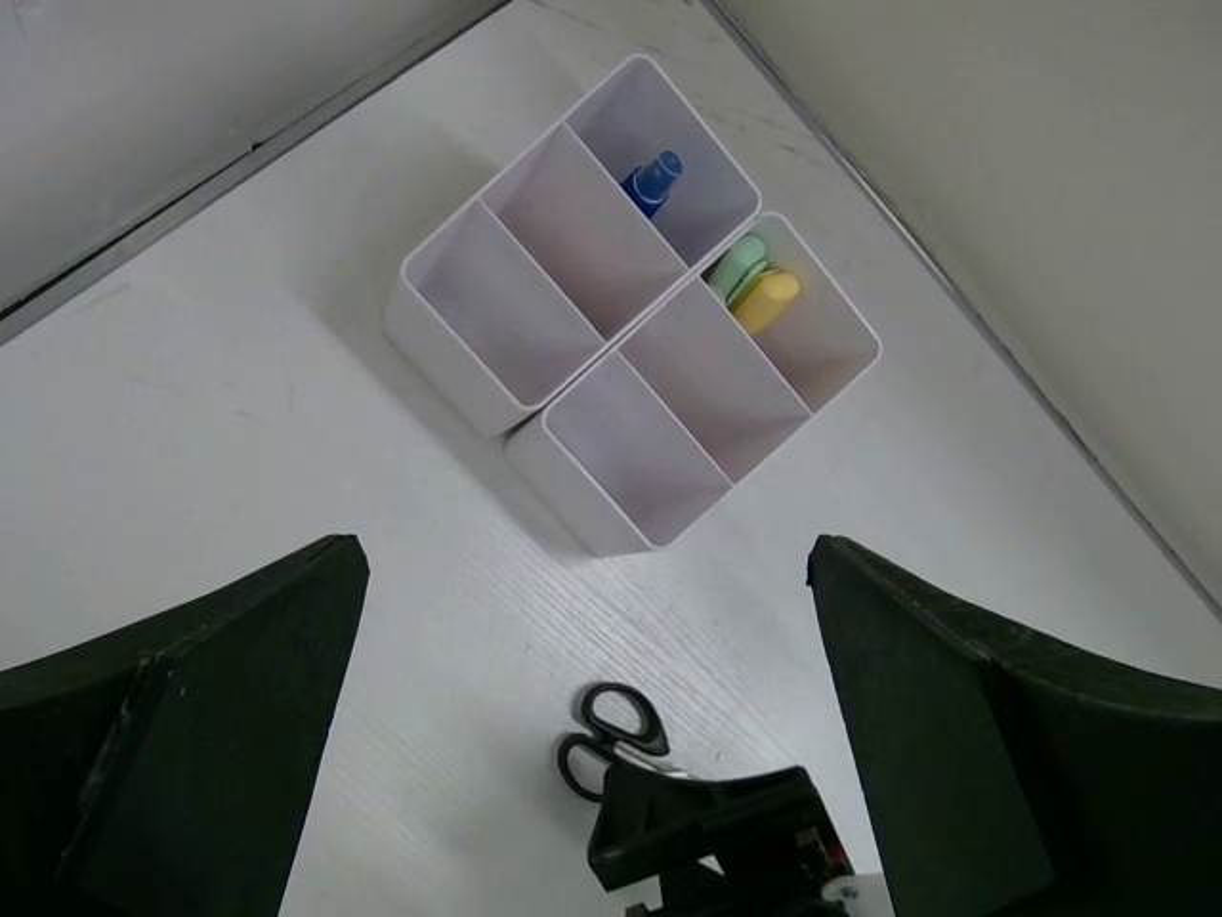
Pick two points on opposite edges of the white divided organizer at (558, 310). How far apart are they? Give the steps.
True size ≈ 17.6 cm
Edge pixels: (501, 433), (759, 203)
Size in the image = √((759 − 501)² + (433 − 203)²) = 346 px
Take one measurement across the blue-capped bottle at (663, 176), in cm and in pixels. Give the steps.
True size ≈ 2.9 cm
Edge pixels: (634, 200), (680, 162)
Size in the image = √((680 − 634)² + (200 − 162)²) = 60 px
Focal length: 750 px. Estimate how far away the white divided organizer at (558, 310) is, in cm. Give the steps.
Distance = focal length × true size / size in the image = 750 × 17.6 / 346 = 38.2 cm
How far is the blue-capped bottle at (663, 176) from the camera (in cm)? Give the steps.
Distance = focal length × true size / size in the image = 750 × 2.9 / 60 = 36.2 cm
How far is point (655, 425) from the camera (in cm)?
38.6
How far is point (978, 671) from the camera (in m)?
0.083
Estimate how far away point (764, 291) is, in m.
0.383
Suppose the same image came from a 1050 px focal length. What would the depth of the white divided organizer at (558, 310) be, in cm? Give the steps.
Distance = focal length × true size / size in the image = 1050 × 17.6 / 346 = 53.4 cm
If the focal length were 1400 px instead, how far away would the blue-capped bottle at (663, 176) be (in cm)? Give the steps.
Distance = focal length × true size / size in the image = 1400 × 2.9 / 60 = 67.7 cm
